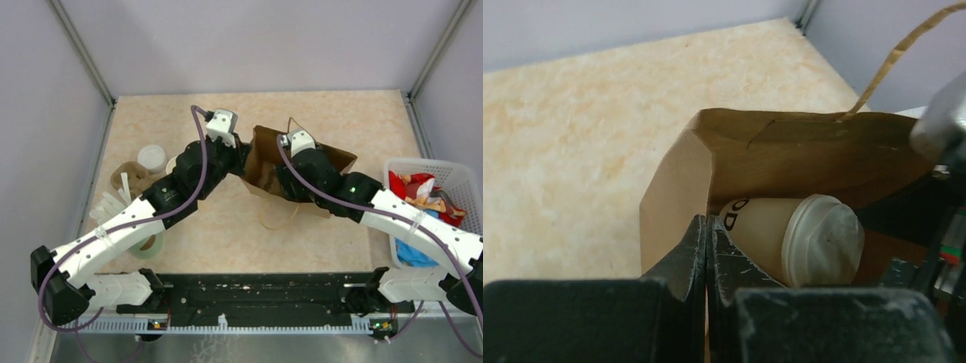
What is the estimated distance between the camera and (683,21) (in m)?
0.666

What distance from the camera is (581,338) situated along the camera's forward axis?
0.097ft

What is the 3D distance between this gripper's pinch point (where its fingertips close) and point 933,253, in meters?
0.104

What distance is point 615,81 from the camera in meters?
0.574

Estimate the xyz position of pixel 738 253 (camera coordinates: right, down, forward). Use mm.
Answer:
(4, 22, 98)

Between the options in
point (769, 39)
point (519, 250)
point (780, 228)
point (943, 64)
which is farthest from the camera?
point (769, 39)

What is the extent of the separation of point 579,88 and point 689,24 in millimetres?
276

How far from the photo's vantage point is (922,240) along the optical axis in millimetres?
246

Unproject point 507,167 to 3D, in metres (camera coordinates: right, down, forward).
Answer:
(-0.312, -0.020, 0.447)

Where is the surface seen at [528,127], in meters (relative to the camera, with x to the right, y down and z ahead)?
(-0.305, -0.084, 0.486)

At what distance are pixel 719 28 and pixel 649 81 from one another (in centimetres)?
24.3

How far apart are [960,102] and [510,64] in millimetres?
634

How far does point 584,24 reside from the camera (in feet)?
1.813

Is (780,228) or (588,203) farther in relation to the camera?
(588,203)

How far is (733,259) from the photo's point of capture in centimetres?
9.3

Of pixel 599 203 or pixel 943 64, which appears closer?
pixel 599 203

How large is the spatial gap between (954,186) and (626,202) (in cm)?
40.8

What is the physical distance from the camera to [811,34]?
2.812 feet

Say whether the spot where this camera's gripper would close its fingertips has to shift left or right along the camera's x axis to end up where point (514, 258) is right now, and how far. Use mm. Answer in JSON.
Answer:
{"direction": "left", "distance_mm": 256}

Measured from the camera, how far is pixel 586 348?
0.095ft

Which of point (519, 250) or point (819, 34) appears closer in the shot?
point (519, 250)

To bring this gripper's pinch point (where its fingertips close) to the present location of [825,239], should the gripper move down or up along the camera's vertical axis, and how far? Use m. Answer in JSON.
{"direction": "down", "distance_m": 0.026}

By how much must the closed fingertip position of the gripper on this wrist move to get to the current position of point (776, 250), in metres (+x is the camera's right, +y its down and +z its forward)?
(0.050, 0.035, 0.116)

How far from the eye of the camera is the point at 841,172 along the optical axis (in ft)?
0.892

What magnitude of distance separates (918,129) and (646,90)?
516 mm

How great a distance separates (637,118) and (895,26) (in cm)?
56.2

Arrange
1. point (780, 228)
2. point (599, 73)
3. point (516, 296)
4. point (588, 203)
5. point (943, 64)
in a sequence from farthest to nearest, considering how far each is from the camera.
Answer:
point (943, 64)
point (599, 73)
point (588, 203)
point (780, 228)
point (516, 296)
